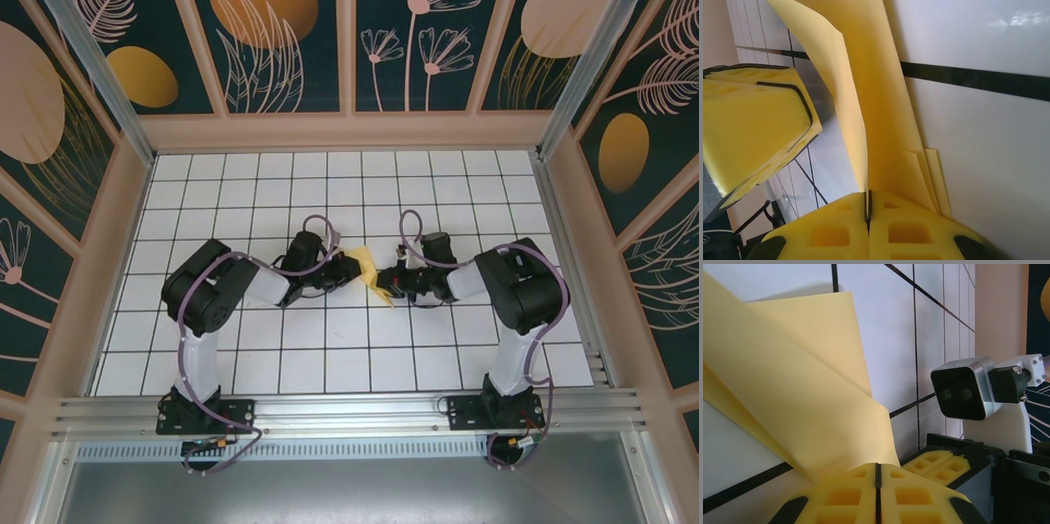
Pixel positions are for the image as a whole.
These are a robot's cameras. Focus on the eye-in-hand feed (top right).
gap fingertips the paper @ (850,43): 2.2 in.
